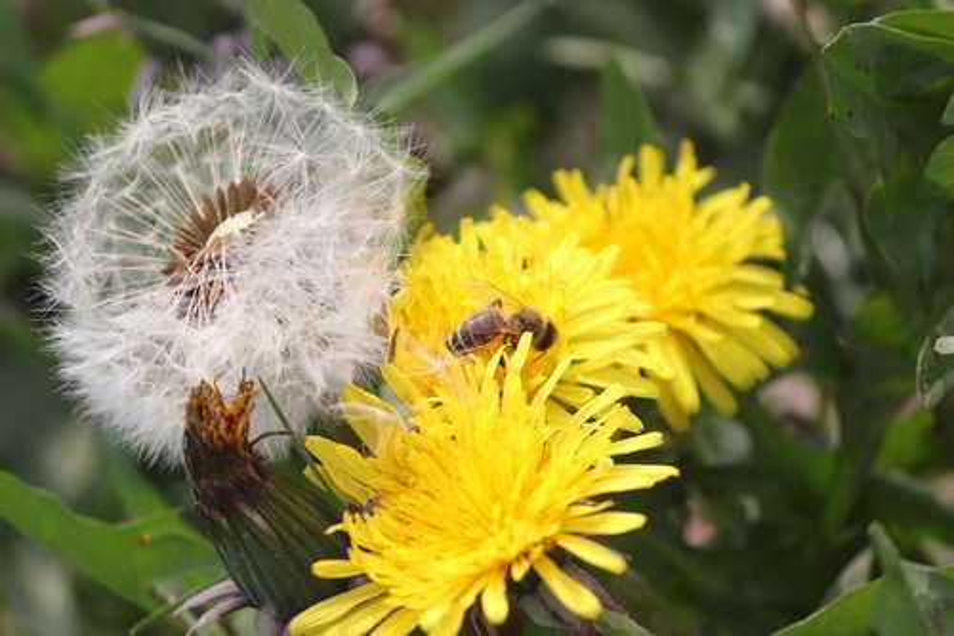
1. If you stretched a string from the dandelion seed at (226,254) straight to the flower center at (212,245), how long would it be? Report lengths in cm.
Approx. 0.3 centimetres
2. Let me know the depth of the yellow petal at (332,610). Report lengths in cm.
Approx. 25.3 centimetres
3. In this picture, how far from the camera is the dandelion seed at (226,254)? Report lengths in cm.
Approx. 27.0 centimetres
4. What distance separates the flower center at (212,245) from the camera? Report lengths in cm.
Approx. 27.2 centimetres
